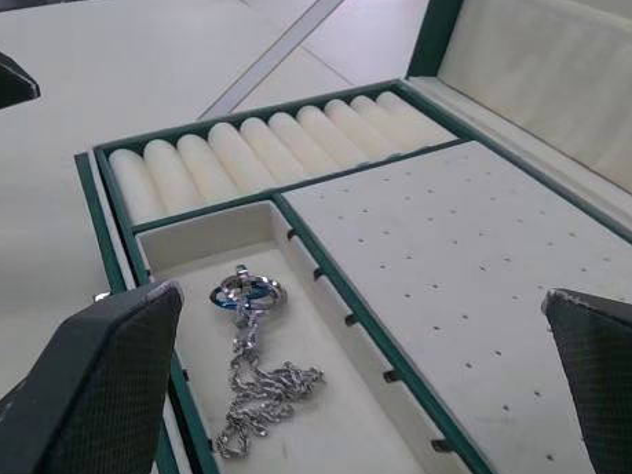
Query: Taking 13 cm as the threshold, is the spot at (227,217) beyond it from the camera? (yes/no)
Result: yes
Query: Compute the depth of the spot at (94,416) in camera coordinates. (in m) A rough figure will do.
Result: 0.06 m
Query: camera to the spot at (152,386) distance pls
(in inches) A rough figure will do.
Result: 3 in
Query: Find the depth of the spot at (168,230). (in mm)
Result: 193 mm
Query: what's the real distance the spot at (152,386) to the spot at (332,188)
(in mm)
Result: 134 mm
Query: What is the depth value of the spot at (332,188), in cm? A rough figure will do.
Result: 21 cm
